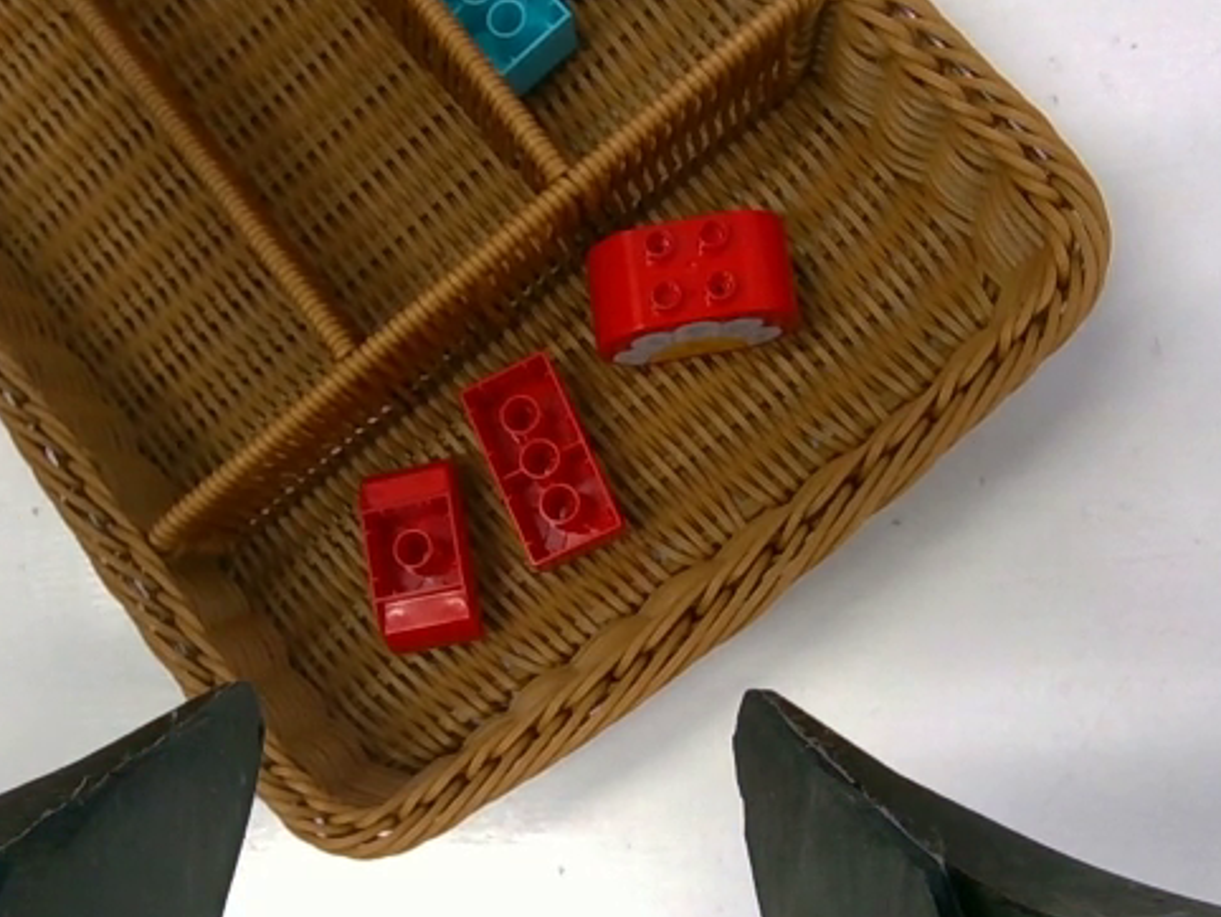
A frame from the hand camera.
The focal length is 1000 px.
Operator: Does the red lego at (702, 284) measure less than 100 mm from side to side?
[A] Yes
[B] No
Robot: [A]
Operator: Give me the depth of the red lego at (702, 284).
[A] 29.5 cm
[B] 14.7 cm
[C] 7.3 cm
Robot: [A]
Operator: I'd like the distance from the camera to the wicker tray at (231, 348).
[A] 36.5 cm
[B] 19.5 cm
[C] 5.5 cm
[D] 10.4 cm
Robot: [A]
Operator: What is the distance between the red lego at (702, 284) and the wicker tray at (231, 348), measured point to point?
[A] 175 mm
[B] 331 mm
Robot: [A]
